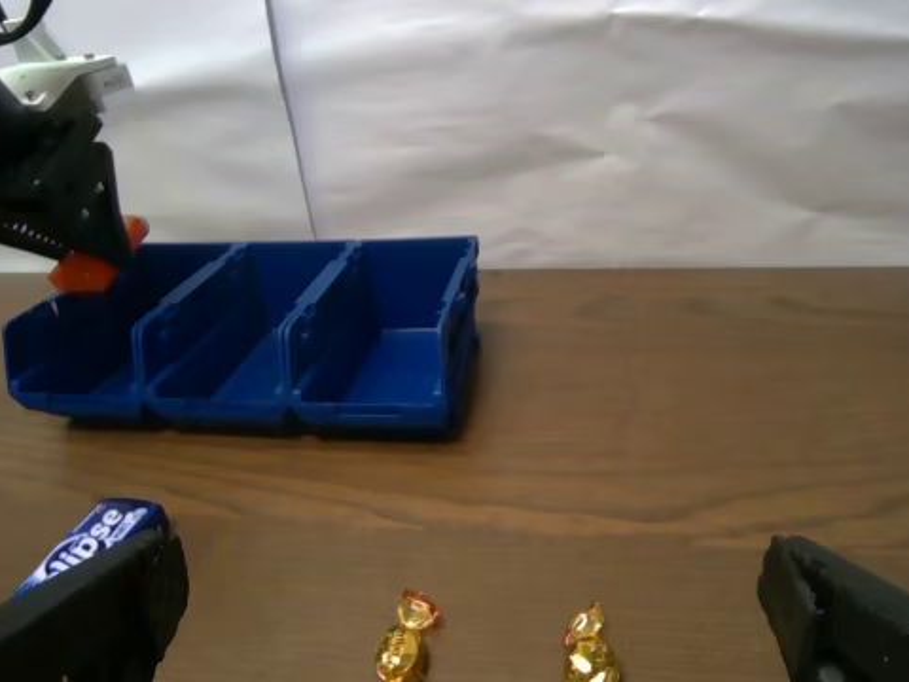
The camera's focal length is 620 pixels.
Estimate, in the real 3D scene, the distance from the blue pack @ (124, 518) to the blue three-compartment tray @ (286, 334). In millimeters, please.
I get 128mm.
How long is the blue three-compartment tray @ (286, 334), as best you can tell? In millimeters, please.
Looks like 308mm.
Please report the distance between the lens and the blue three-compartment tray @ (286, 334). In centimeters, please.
Somewhere near 36.7cm.
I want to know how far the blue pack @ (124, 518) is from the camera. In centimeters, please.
31.6cm, roughly.
